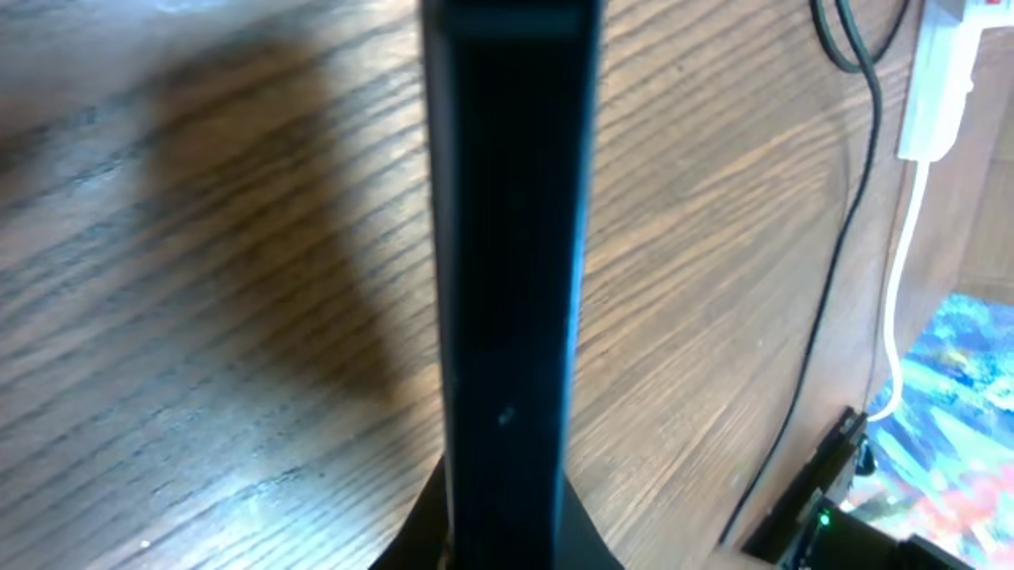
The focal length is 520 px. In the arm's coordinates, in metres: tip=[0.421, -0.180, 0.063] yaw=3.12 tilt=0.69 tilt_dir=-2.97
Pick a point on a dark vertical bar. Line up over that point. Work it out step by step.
Dark vertical bar: at (512, 49)
Where the gripper would land: (346, 338)
Gap right in the picture: about -0.021 m (measured parallel to the ground, though from here the point appears right of the landing spot)
Gap up in the picture: about 0.067 m
Picture right, in the arm's axes = (cos(yaw), sin(yaw)) = (cos(3.12), sin(3.12)) = (-1.000, 0.022)
Picture up, in the arm's axes = (-sin(yaw), cos(yaw)) = (-0.022, -1.000)
Move = gap right * picture right + gap up * picture up = -0.021 * (-1.000, 0.022) + 0.067 * (-0.022, -1.000) = (0.020, -0.067) m
Target = tip + move = (0.421, -0.180) + (0.020, -0.067) = (0.441, -0.247) m
Distance to move = sqrt(0.020^2 + (-0.067)^2) = 0.070 m
Lined up before the move (within 0.02 m)? 0.070 >= 0.02, so no
